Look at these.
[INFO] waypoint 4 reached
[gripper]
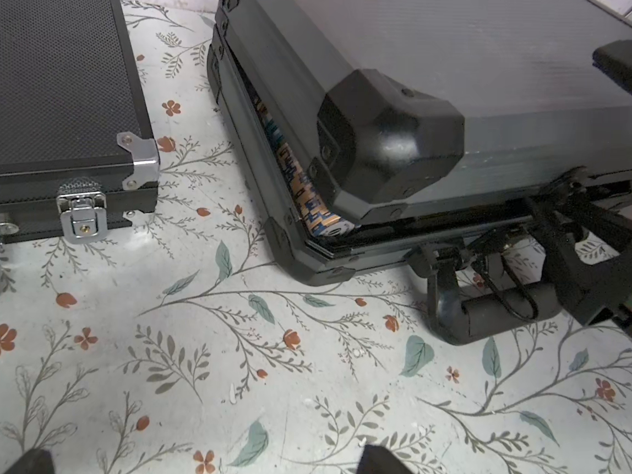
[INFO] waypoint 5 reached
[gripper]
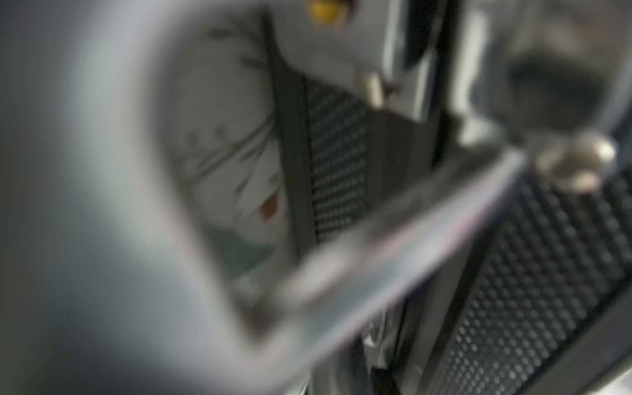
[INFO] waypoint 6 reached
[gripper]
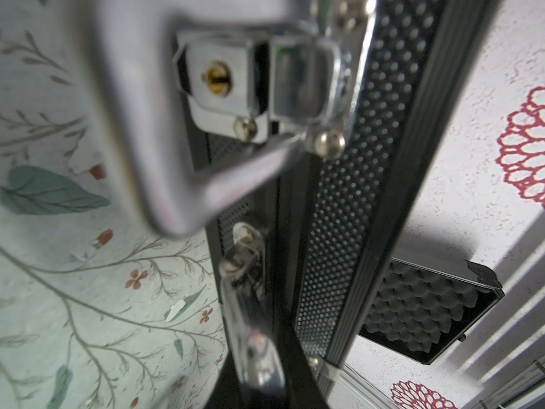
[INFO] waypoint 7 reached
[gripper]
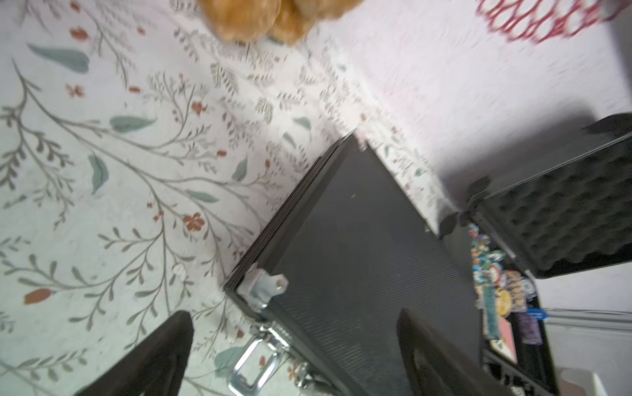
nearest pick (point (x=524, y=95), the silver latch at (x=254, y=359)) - The silver latch at (x=254, y=359)
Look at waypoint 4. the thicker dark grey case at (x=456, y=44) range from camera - 25.4 centimetres
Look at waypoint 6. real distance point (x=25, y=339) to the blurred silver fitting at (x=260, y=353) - 10.3 centimetres
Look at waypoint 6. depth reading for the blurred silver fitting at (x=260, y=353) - 5.8 centimetres
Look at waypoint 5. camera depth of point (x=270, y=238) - 8.2 centimetres
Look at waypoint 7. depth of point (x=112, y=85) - 17.8 centimetres
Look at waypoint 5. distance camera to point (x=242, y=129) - 6.2 centimetres
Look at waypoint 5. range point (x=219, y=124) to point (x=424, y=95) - 3.2 centimetres
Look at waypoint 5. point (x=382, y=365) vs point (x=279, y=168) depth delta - 3.7 centimetres
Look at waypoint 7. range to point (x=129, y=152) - 17.2 centimetres
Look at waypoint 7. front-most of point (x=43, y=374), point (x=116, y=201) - Point (x=43, y=374)
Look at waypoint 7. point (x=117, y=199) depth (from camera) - 16.0 centimetres
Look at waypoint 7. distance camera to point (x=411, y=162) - 40.9 centimetres
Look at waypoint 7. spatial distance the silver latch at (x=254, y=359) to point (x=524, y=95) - 51.7 centimetres
